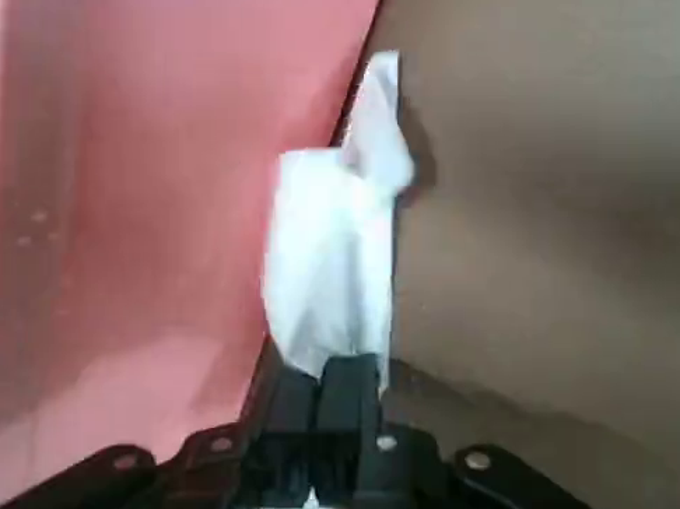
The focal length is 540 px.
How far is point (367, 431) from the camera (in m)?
0.110
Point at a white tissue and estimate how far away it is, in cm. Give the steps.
Position in the image: (329, 251)
Opposite edges: (272, 206), (392, 220)
Size in the image = √((392 - 272)² + (220 - 206)²) = 121 px
True size ≈ 3.5 cm
Depth = focal length · true size / size in the image = 540 · 3.5 / 121 = 15.6 cm
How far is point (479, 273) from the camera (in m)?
0.151
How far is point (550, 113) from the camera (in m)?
0.134
